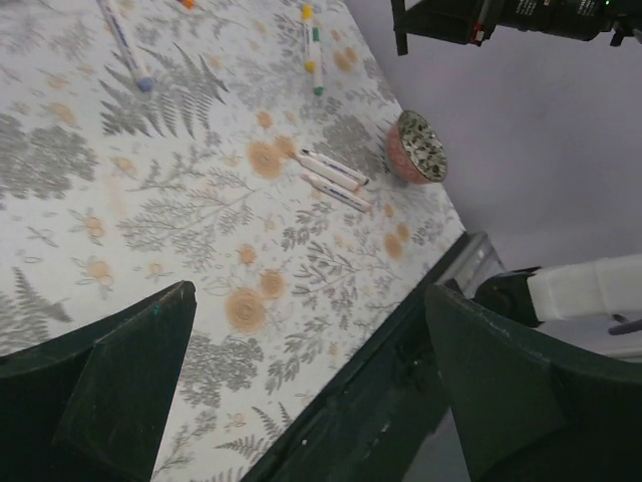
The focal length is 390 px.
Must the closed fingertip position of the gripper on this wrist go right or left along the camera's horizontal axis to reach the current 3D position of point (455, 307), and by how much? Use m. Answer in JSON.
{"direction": "right", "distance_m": 0.045}

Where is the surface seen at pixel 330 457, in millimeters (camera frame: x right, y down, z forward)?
(16, 200, 368)

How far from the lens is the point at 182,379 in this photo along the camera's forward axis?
303 millimetres

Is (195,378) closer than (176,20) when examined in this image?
Yes

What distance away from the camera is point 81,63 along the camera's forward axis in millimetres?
330

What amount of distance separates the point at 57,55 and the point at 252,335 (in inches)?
11.24

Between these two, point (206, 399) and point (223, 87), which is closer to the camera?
point (206, 399)

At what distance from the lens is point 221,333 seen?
336mm

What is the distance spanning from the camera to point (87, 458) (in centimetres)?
8.0

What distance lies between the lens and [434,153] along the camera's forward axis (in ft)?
2.034

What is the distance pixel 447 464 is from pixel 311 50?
0.574m

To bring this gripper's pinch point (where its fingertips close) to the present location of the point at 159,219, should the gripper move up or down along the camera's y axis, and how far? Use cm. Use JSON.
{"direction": "up", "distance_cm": 3.9}

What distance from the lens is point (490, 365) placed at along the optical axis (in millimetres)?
96

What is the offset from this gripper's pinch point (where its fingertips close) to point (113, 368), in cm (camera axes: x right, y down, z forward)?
(-4.4, 1.0, -6.0)

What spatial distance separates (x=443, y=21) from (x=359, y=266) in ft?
0.931

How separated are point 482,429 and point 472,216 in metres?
0.715

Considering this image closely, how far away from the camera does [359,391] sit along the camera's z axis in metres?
0.420

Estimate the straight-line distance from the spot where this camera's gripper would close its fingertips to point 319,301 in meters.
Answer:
0.277

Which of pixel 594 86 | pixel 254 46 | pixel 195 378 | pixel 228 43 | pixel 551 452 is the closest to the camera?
pixel 551 452

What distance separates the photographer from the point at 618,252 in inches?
25.00

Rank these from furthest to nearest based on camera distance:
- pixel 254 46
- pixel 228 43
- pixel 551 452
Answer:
pixel 254 46, pixel 228 43, pixel 551 452

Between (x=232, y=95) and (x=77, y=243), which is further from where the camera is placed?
(x=232, y=95)

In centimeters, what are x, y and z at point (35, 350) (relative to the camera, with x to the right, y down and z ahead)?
(-5.9, 2.2, 8.2)

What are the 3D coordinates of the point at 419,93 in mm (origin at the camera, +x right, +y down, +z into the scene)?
(196, -277, 721)

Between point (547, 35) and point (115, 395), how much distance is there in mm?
721

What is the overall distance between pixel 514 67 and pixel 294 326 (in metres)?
0.549

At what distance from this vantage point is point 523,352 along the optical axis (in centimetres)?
8.2
